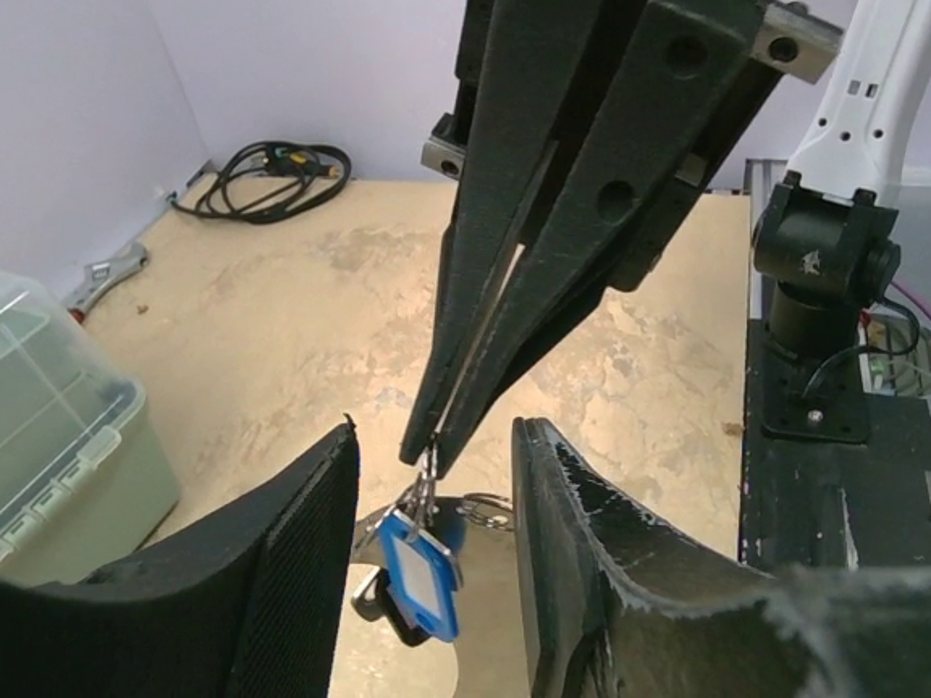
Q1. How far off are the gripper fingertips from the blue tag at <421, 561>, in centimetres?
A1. Close to 4.6 cm.

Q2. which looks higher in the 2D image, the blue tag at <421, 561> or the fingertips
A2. The fingertips are higher in the 2D image.

